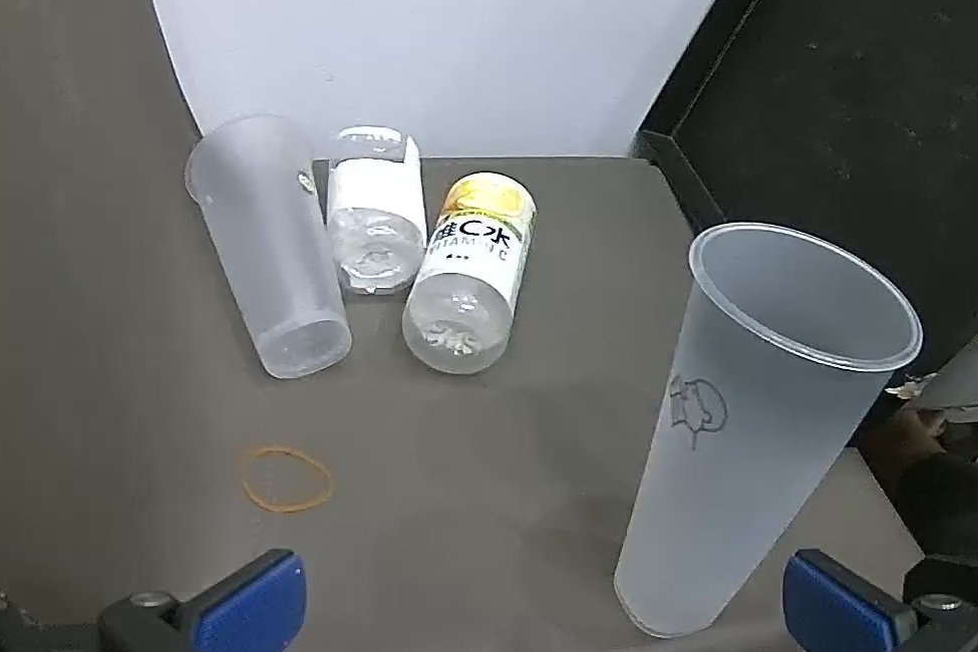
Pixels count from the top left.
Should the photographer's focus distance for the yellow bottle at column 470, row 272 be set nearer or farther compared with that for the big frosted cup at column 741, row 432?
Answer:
Farther.
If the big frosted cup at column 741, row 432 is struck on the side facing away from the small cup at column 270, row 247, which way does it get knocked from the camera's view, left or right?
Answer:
Left.
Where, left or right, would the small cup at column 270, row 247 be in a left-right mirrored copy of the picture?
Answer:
Right.
